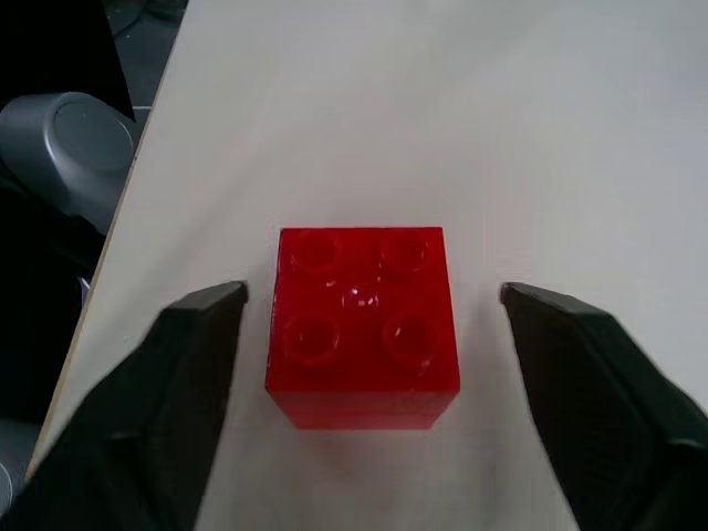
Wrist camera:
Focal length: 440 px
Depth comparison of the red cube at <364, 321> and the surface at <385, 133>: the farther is the surface at <385, 133>.
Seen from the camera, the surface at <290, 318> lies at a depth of 78 mm.
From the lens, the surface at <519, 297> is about 93 mm away.
